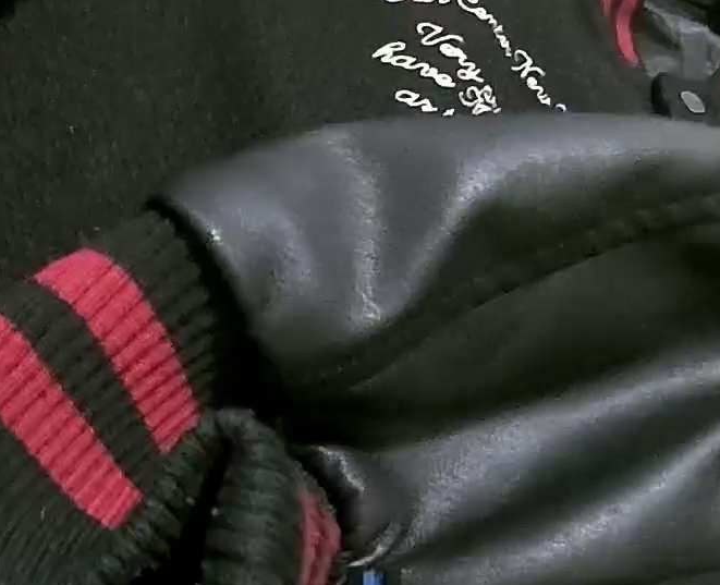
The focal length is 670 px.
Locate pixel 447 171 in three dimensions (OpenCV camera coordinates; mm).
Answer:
(15, -21, 117)

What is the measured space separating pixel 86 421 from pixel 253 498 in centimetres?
2.5

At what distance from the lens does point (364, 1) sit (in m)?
0.18

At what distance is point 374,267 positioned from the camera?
111mm

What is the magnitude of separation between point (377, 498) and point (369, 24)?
13.1 cm

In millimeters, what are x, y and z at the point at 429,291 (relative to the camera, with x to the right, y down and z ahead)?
(12, 0, 114)

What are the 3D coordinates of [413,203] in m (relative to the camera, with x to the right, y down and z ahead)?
(0.009, -0.015, 0.115)

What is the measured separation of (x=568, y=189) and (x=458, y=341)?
36 millimetres

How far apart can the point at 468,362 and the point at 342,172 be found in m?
0.04

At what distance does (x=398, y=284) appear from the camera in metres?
0.11

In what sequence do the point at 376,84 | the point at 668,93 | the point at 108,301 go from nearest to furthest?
1. the point at 108,301
2. the point at 376,84
3. the point at 668,93

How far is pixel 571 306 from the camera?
4.86 inches

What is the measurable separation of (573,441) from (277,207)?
7.0 cm

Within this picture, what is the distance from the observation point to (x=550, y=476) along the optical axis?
0.12 meters

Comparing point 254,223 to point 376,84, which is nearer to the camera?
point 254,223

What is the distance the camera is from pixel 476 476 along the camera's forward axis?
0.12m

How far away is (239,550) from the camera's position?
0.08 meters

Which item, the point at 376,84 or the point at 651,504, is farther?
the point at 376,84

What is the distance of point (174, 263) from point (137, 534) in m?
0.04

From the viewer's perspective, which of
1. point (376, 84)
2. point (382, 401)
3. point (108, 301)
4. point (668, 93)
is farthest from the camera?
point (668, 93)

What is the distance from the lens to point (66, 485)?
0.270 feet

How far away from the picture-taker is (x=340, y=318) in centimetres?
10.7
